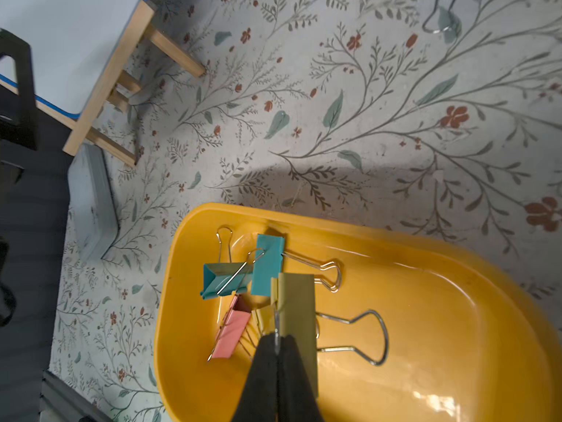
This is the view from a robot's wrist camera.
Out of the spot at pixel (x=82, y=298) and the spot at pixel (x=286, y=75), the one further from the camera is the spot at pixel (x=82, y=298).
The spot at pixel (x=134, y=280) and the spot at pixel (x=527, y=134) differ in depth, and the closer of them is the spot at pixel (x=527, y=134).
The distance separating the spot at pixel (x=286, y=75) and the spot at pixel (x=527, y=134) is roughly 20 centimeters.
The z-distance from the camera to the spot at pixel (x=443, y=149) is 17 centimeters.
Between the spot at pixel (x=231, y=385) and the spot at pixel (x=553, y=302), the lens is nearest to the spot at pixel (x=553, y=302).
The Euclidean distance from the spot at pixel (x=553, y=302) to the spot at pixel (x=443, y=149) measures 10 centimeters.
